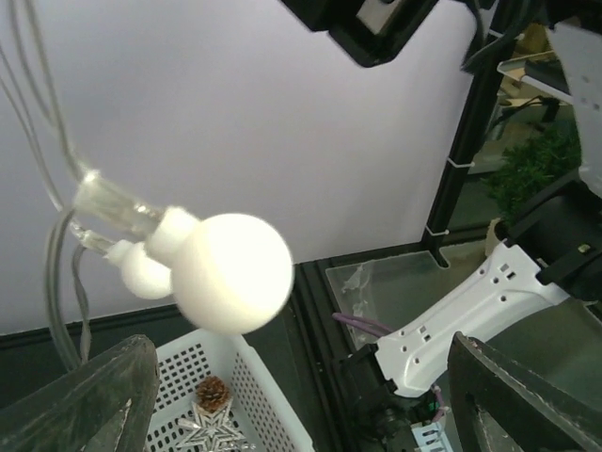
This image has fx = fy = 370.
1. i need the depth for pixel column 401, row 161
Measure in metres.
0.630 metres.
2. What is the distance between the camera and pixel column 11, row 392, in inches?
21.3 inches.
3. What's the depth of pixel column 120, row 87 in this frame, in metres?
0.438 metres.
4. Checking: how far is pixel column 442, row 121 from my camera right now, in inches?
23.5 inches.
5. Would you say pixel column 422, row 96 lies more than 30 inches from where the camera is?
No.
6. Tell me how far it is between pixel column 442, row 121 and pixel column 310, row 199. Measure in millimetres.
249 millimetres.
